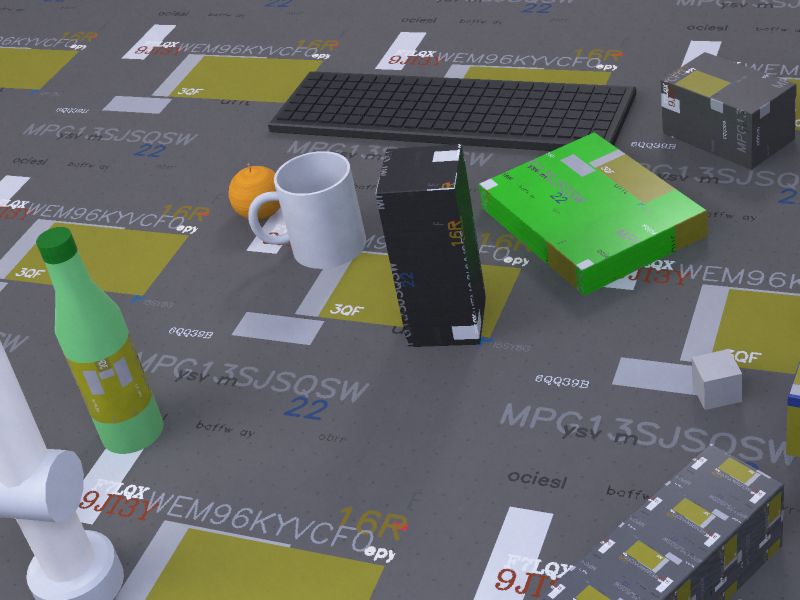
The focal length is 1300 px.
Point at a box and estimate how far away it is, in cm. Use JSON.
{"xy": [593, 212], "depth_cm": 133.4}
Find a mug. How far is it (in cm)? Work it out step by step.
Position in the image: (316, 215)
Edges: (292, 159), (316, 268)
Apparent size = sqrt((316 - 292)**2 + (268 - 159)**2) = 112 px
True size ~ 11.9 cm
Depth = focal length * true size / apparent size = 1300 * 11.9 / 112 = 138.1 cm
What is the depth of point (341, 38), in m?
1.796
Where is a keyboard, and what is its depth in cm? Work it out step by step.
Position in the image: (453, 110)
Edges: (284, 104), (624, 120)
Apparent size = sqrt((624 - 284)**2 + (120 - 104)**2) = 340 px
True size ~ 43.1 cm
Depth = focal length * true size / apparent size = 1300 * 43.1 / 340 = 164.8 cm
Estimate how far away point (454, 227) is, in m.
1.167
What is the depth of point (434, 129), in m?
1.544
